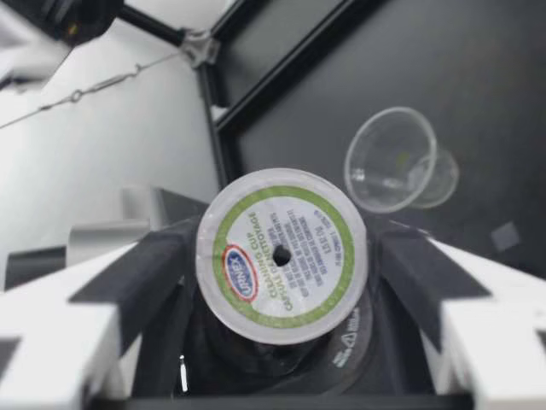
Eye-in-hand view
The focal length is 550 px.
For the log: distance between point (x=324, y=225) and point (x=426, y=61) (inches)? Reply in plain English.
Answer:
A string stretched from point (x=324, y=225) to point (x=426, y=61) would measure 17.5 inches.
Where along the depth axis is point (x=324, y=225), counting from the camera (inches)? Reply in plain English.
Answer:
The image puts point (x=324, y=225) at a depth of 5.0 inches.
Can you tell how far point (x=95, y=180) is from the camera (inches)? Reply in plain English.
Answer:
From the lens, point (x=95, y=180) is about 24.8 inches away.
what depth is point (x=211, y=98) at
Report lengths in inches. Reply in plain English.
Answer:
The camera is separated from point (x=211, y=98) by 30.9 inches.
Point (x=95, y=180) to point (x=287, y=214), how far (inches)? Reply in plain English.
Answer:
distance from point (x=95, y=180) to point (x=287, y=214) is roughly 21.7 inches
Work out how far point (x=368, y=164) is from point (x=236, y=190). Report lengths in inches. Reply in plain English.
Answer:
Straight-line distance, point (x=368, y=164) to point (x=236, y=190): 14.9 inches.
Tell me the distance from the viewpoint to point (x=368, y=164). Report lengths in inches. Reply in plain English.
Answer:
The z-distance from the camera to point (x=368, y=164) is 19.5 inches.
